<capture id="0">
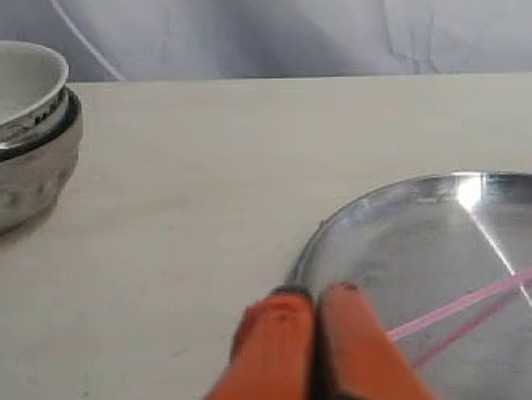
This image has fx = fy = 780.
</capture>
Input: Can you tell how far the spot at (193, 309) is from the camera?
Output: 432 mm
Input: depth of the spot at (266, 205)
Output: 520 mm
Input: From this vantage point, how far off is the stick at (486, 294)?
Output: 436 mm
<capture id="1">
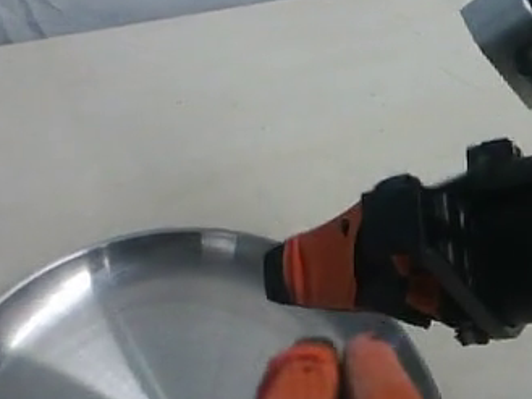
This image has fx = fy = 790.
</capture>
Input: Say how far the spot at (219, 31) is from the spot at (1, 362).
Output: 333 mm
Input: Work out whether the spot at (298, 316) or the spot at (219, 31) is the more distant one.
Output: The spot at (219, 31)
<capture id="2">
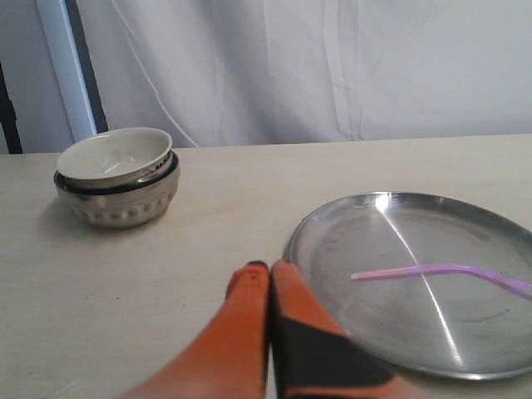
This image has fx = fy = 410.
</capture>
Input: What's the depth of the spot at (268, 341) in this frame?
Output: 100 mm
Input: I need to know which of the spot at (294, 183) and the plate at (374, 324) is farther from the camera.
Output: The spot at (294, 183)
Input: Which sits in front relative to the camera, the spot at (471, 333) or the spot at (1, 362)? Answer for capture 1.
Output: The spot at (471, 333)
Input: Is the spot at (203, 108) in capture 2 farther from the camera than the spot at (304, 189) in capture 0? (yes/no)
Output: Yes
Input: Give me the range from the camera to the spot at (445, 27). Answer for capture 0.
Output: 751 mm
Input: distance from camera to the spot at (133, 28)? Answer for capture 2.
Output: 680 mm
